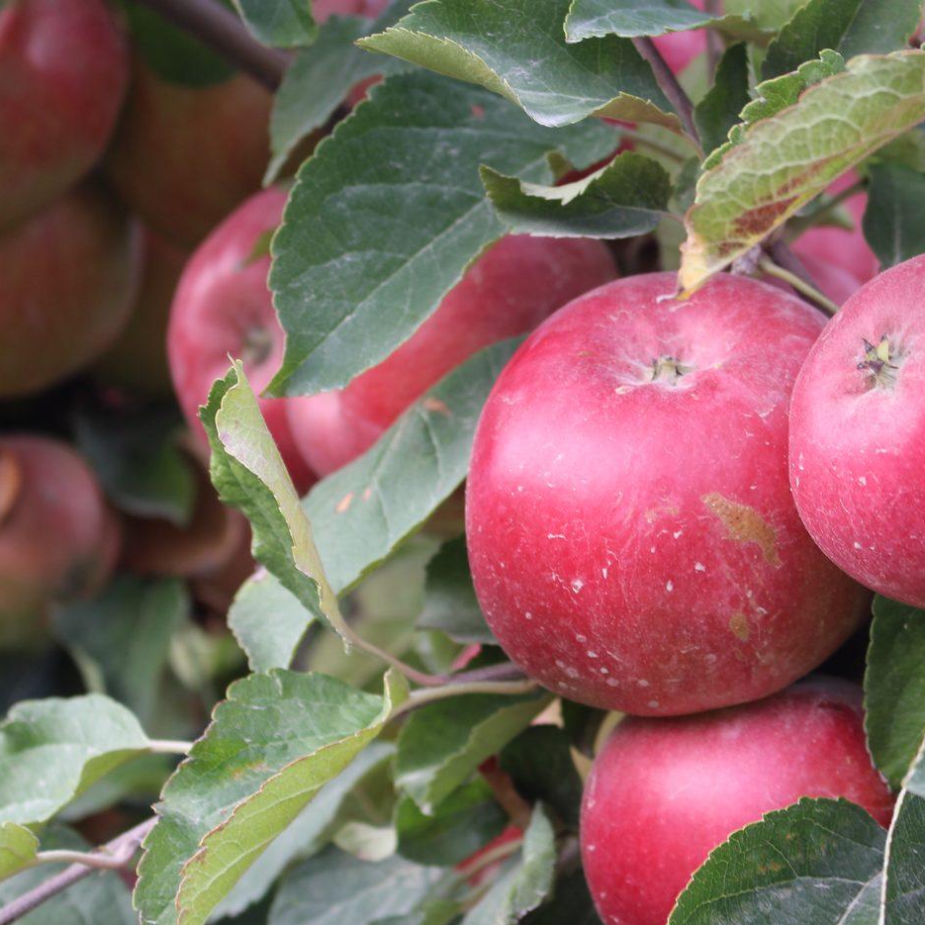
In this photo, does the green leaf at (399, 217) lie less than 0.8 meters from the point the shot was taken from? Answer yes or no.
yes
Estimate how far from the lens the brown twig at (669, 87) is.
0.371 meters
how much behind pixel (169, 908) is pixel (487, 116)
0.065 meters
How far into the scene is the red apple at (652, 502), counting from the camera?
0.330 meters
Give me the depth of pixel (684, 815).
0.348 meters
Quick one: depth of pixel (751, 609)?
0.337 meters
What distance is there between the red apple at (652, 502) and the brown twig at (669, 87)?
0.093 meters
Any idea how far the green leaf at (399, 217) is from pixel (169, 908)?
0.146 meters
